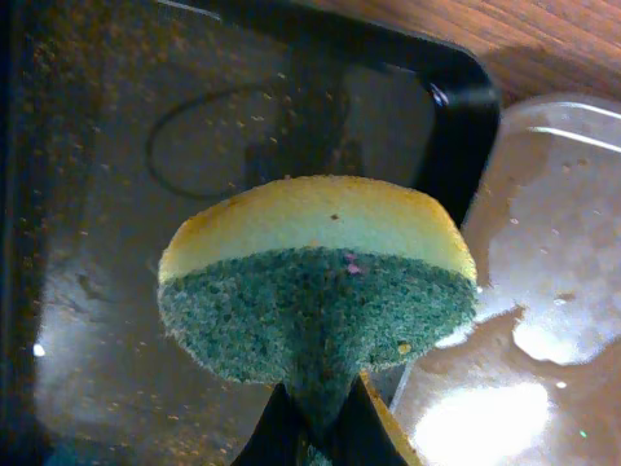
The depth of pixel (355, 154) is 17.9 centimetres.
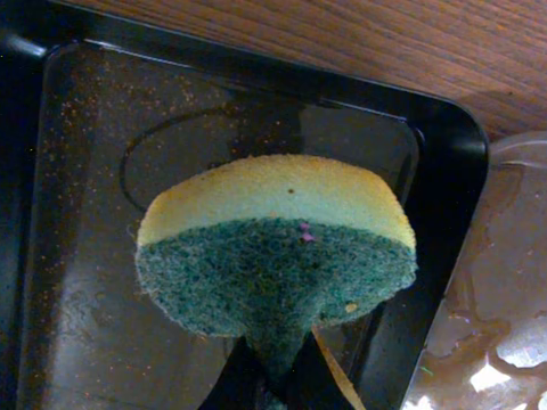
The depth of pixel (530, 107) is 16.8 centimetres.
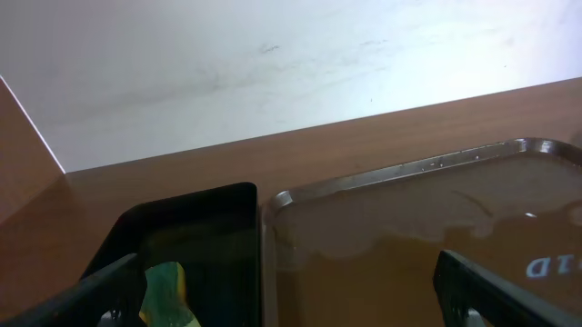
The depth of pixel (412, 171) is 41.3 centimetres.
